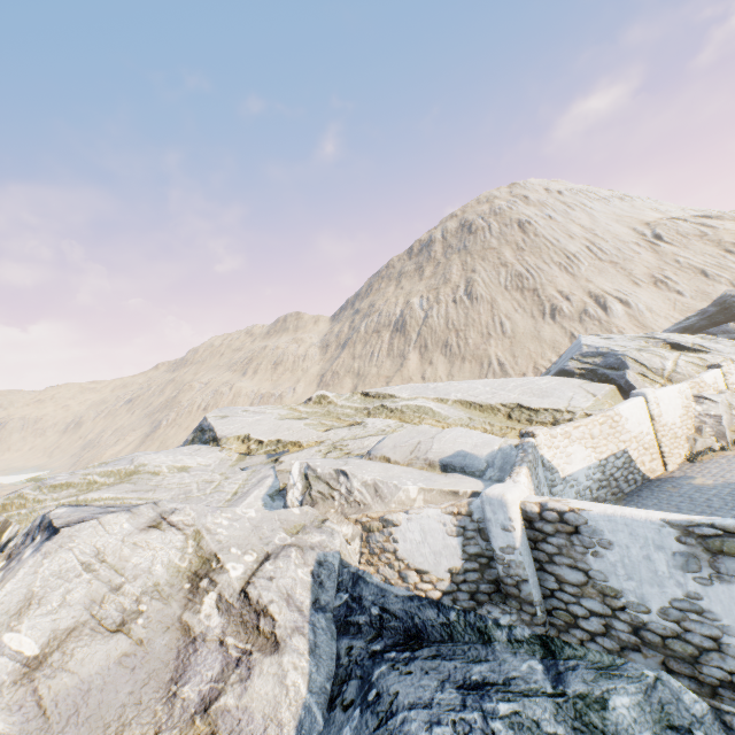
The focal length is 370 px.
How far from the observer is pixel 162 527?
6613mm

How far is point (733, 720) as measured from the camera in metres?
4.36

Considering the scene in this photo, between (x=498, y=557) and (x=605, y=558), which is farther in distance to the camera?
(x=498, y=557)

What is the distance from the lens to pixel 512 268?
6356 centimetres

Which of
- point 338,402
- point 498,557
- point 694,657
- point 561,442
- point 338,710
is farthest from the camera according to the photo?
point 338,402

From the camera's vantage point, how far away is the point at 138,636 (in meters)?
5.32

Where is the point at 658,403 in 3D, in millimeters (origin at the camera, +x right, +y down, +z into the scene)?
(11734, 1458, 14812)

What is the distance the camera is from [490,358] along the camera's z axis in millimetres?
50281

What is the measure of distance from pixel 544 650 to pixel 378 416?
13021 millimetres

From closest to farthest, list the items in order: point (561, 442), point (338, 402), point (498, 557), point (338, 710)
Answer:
1. point (338, 710)
2. point (498, 557)
3. point (561, 442)
4. point (338, 402)

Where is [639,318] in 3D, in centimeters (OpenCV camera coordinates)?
(3349, -602, 4531)

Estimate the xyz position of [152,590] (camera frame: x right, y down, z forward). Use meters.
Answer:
(-3.41, 3.54, 5.82)

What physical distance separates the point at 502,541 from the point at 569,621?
1.58 metres

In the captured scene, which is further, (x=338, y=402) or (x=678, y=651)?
(x=338, y=402)

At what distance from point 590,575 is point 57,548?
8.49 meters

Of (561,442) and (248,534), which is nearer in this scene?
(248,534)

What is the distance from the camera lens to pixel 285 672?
16.6 ft

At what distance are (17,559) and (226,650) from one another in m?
3.83

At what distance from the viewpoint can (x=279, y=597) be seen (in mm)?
5914

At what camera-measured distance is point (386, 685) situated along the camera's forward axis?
4727 mm

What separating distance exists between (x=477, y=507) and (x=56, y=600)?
273 inches

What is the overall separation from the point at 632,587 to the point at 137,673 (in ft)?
23.8

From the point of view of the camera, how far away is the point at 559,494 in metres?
11.9
